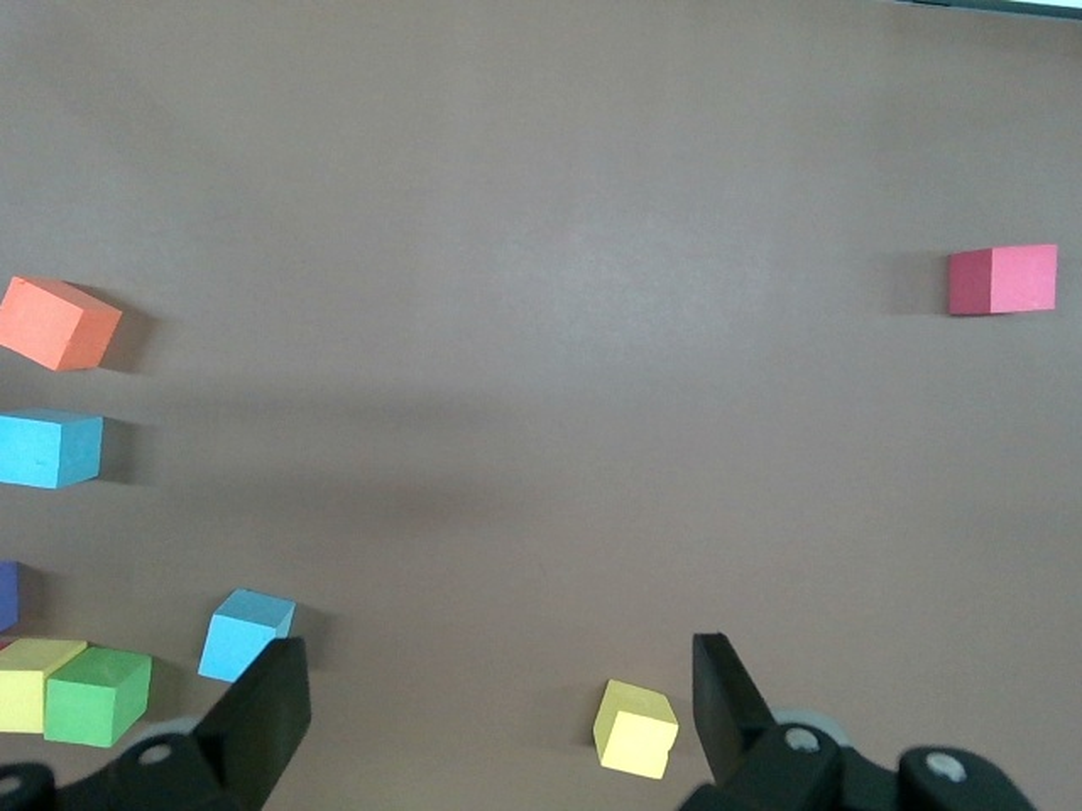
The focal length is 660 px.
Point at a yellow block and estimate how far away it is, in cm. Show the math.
Location: (636, 725)
Edge pixels: (623, 771), (646, 690)
Size in the image = √((646 - 623)² + (771 - 690)²) = 84 px
Actual size ≈ 7.9 cm
Depth = focal length · actual size / size in the image = 660 · 7.9 / 84 = 62.1 cm
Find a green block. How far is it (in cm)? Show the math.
Location: (95, 696)
Edge pixels: (90, 743), (102, 648)
Size in the image = √((102 - 90)² + (743 - 648)²) = 96 px
Actual size ≈ 8.5 cm
Depth = focal length · actual size / size in the image = 660 · 8.5 / 96 = 58.4 cm
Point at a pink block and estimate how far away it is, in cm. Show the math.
Location: (993, 279)
Edge pixels: (1003, 247), (1003, 311)
Size in the image = 311 - 247 = 64 px
Actual size ≈ 5.8 cm
Depth = focal length · actual size / size in the image = 660 · 5.8 / 64 = 59.8 cm
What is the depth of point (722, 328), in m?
0.64
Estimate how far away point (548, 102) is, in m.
0.61
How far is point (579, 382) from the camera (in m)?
0.64
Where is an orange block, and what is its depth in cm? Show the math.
Location: (54, 325)
Edge pixels: (36, 360), (72, 287)
Size in the image = √((72 - 36)² + (360 - 287)²) = 81 px
Actual size ≈ 7.0 cm
Depth = focal length · actual size / size in the image = 660 · 7.0 / 81 = 57.0 cm
